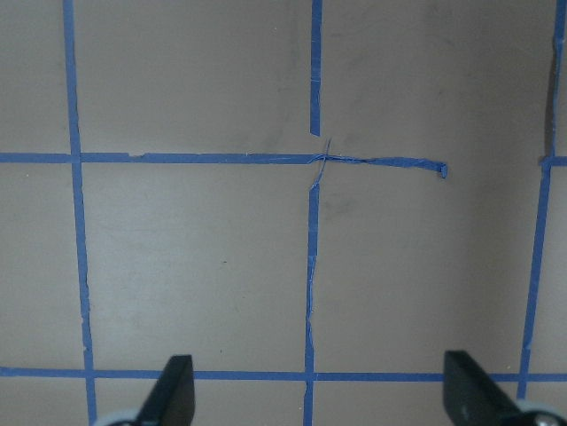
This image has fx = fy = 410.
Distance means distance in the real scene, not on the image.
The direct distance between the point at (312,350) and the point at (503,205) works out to 25.5 cm.
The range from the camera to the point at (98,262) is 44.0 cm.
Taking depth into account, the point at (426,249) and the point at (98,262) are 34.9 cm apart.
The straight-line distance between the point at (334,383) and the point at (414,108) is 30.8 cm.
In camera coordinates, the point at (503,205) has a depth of 42.8 cm.
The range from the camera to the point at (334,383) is 46.1 cm.
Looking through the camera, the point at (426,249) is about 43.6 cm away.
